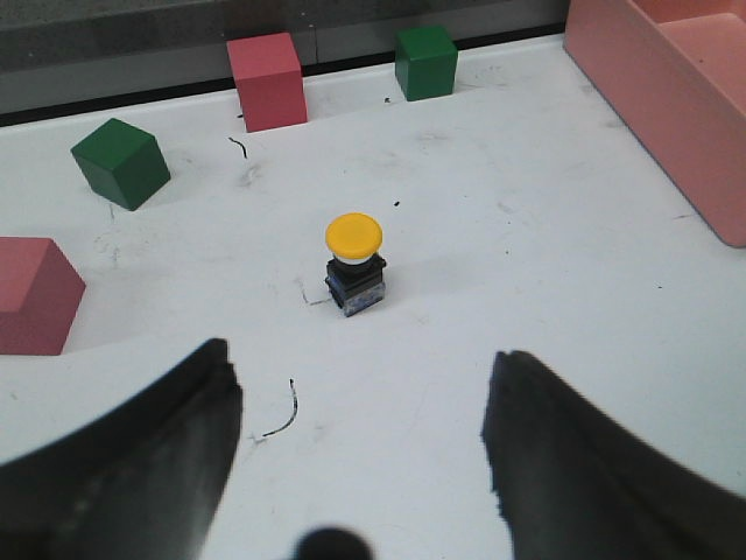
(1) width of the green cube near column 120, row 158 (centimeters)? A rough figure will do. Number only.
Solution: 7
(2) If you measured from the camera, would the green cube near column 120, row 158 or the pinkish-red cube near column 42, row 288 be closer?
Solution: pinkish-red cube
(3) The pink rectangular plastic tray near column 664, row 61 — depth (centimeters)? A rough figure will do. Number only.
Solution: 47
